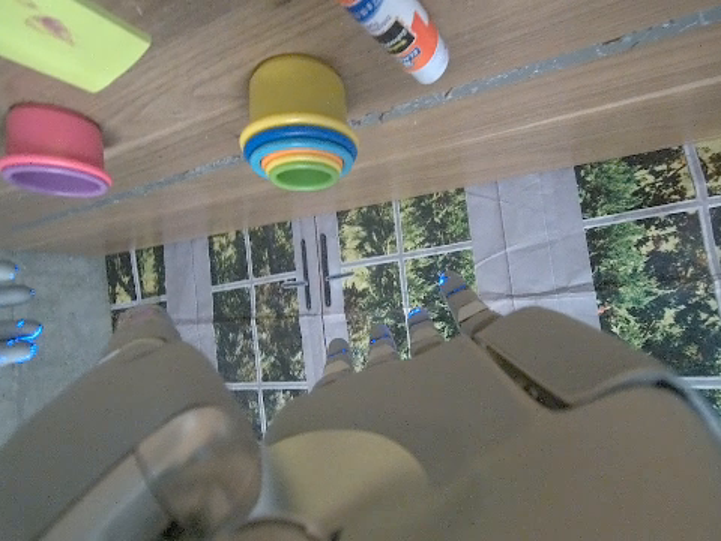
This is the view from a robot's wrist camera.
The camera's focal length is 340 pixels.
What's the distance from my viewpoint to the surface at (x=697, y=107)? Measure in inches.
~12.7 in

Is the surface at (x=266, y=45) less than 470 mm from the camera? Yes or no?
yes

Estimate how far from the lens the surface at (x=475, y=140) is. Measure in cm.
~36.3 cm

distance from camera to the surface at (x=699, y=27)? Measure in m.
~0.220 m

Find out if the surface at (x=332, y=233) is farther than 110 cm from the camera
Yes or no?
no

